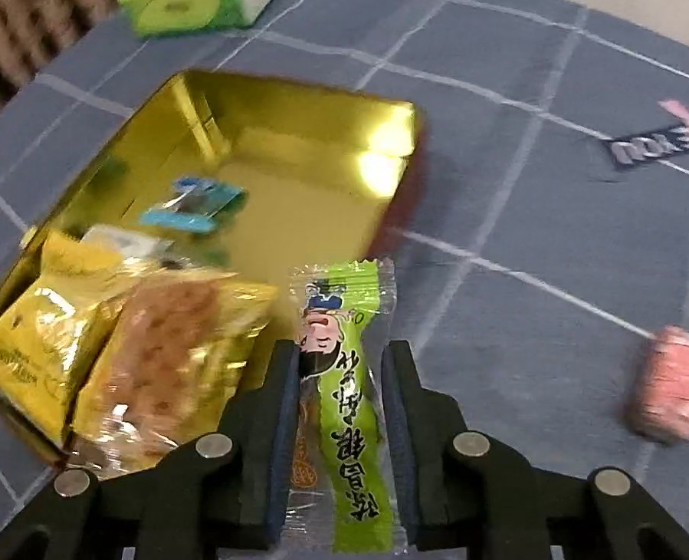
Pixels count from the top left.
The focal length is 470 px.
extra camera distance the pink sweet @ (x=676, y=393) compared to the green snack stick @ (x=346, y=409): 61 mm
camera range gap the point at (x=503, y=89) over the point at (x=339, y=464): 201 mm
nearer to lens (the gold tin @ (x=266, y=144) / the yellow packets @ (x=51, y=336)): the yellow packets
